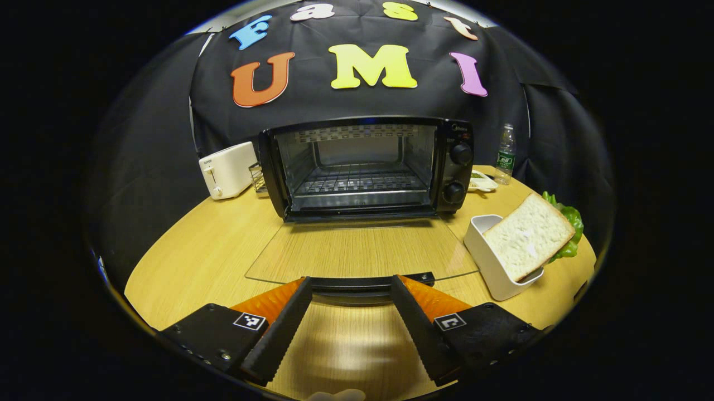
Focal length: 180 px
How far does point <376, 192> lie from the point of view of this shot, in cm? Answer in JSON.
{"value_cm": 29.7}
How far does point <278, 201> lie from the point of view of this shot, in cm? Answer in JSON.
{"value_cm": 28.2}
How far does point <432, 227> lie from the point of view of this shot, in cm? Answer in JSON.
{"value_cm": 27.4}
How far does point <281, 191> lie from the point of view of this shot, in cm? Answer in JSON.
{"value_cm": 28.0}
